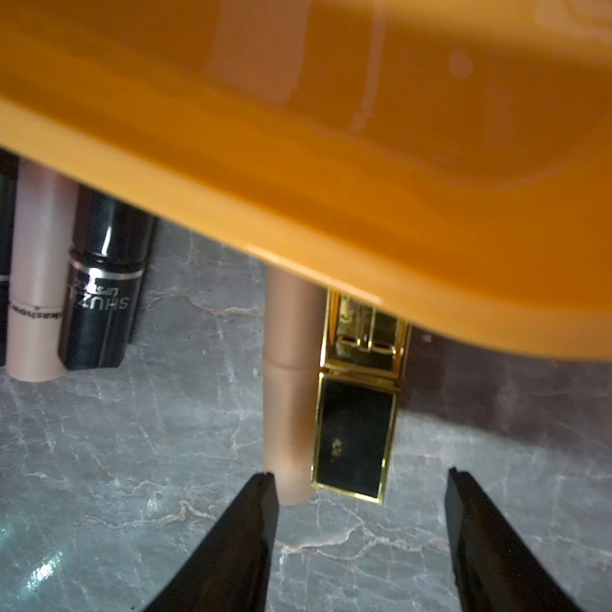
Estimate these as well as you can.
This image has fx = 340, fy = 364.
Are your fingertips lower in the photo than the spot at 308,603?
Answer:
no
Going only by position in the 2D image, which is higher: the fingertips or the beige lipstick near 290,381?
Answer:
the beige lipstick near 290,381
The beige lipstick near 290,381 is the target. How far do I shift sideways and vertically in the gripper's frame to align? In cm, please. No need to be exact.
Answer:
left: 2 cm; up: 2 cm
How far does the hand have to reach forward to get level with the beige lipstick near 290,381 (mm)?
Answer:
18 mm
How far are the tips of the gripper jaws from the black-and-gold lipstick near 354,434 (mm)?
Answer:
15 mm
